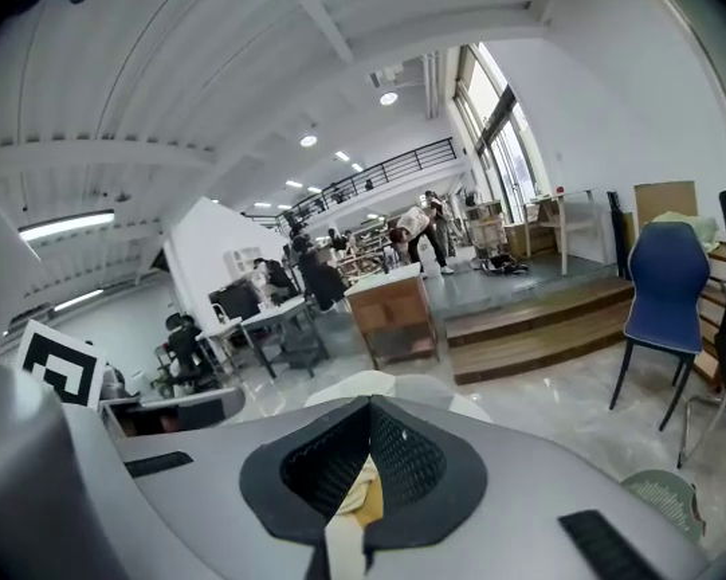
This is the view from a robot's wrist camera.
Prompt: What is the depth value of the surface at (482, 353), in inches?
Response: 48.2 inches

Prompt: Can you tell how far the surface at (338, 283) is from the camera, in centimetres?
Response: 265.8 centimetres

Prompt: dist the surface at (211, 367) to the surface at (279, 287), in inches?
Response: 62.3 inches

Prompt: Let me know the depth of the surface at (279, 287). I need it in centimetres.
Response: 302.0 centimetres

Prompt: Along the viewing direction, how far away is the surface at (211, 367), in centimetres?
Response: 246.7 centimetres

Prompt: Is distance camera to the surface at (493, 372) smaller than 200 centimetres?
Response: yes

